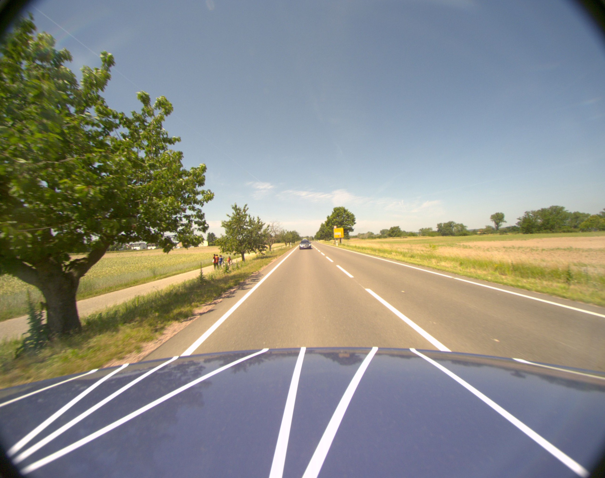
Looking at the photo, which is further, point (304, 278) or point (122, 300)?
point (122, 300)

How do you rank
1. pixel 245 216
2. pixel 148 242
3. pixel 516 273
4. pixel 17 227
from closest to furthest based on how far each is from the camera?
pixel 17 227 → pixel 148 242 → pixel 516 273 → pixel 245 216

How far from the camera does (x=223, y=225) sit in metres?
19.5

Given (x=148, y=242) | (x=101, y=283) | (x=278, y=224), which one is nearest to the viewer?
(x=148, y=242)

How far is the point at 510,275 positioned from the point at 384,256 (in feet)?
32.7

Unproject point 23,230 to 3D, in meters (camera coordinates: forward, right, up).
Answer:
(3.76, -4.95, 0.19)

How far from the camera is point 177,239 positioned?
657 centimetres

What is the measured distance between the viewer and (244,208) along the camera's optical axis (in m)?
19.2

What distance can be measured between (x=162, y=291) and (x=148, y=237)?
284 inches

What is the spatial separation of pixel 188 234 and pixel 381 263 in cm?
1096

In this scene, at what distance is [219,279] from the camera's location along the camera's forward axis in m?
10.7

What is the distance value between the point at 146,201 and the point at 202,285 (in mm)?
4310

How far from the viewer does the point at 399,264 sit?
12.4 metres

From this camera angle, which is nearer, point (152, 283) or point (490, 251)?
point (152, 283)

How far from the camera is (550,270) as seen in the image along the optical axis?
752 centimetres

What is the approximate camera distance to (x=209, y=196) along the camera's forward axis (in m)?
6.91

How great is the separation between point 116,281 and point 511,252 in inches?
1416

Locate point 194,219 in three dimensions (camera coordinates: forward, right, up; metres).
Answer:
(6.24, -3.20, 0.65)

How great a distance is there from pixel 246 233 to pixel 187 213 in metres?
12.0

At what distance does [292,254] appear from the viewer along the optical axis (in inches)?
923

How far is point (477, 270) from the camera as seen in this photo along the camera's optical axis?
31.5 feet

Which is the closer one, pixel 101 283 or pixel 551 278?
pixel 551 278

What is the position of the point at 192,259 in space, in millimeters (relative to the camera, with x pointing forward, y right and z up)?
(25162, -13218, -2108)
